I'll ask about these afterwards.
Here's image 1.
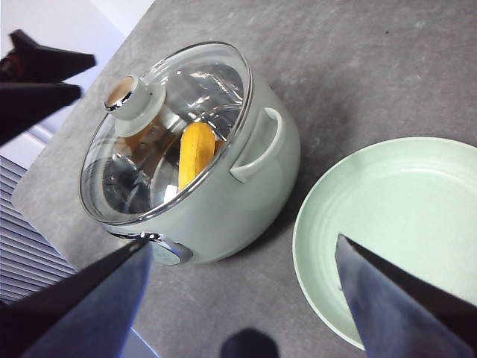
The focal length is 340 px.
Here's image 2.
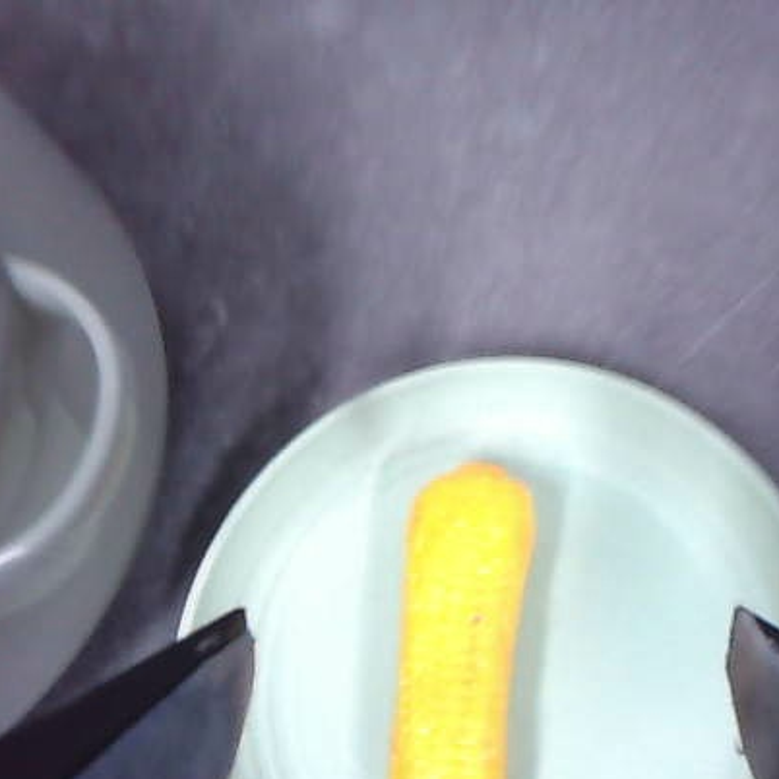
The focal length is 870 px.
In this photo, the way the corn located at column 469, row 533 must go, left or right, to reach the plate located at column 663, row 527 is right.
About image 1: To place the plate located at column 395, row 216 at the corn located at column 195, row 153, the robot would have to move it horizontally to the left in the image.
